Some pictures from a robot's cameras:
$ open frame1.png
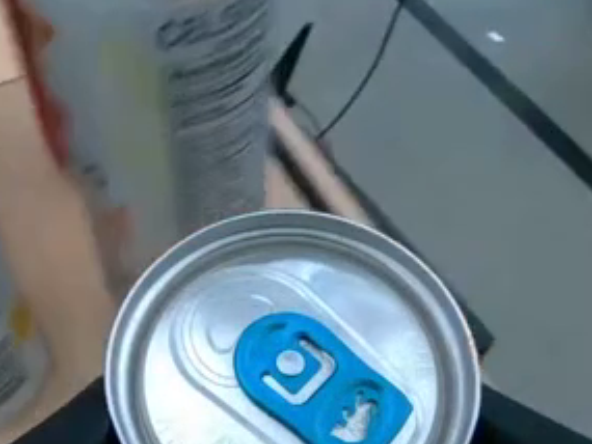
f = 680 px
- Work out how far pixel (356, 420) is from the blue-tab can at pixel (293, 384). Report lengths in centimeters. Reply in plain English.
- Approximately 0.9 centimeters.
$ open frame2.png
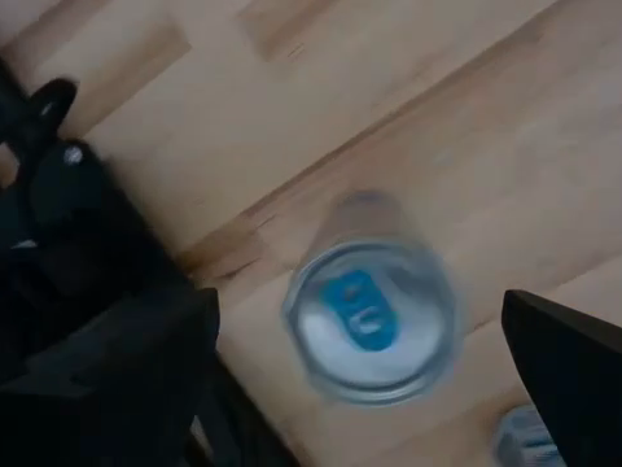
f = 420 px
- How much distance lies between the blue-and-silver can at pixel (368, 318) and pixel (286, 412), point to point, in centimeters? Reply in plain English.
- My estimate is 19.8 centimeters.
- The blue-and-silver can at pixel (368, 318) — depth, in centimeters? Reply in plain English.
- It's roughly 11.8 centimeters from the lens.
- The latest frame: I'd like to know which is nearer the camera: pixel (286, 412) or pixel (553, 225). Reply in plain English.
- Pixel (553, 225) is closer.
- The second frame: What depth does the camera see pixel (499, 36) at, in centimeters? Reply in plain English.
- The depth is 21.8 centimeters.
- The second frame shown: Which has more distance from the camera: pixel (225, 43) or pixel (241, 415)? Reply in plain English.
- The farther one is pixel (241, 415).
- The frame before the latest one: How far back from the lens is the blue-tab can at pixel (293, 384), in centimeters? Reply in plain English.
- Estimated at 8.7 centimeters.
